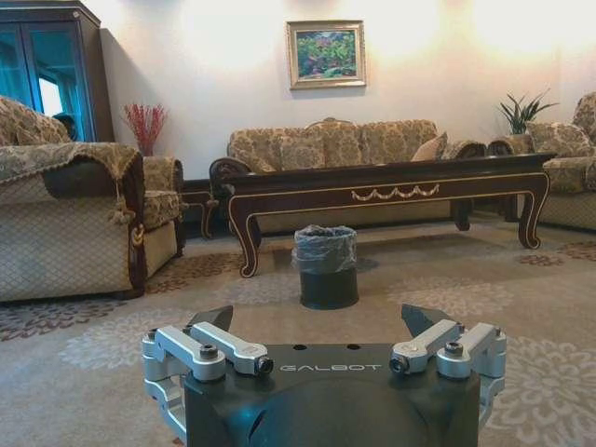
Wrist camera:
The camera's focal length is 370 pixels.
The trash bin width (meters)? Leave out the unit. 0.21
